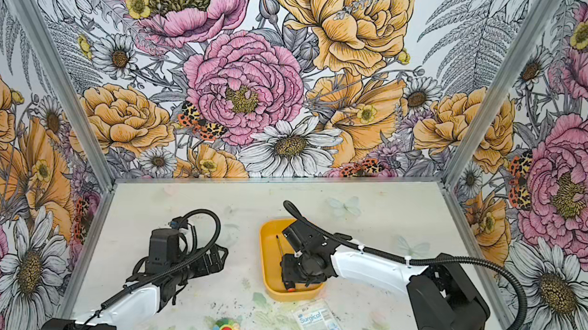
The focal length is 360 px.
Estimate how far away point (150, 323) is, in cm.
89.6
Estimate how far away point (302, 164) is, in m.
1.24
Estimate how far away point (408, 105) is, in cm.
106.6
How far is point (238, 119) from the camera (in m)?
1.09
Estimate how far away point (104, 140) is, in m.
1.15
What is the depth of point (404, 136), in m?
1.15
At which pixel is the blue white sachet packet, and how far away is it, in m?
(319, 328), 0.905 m
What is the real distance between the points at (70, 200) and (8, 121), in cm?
30.5
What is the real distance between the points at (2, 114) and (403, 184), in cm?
116.9
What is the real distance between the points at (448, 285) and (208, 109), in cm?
80.1
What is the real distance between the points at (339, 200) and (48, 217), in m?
0.85
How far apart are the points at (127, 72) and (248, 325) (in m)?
0.75
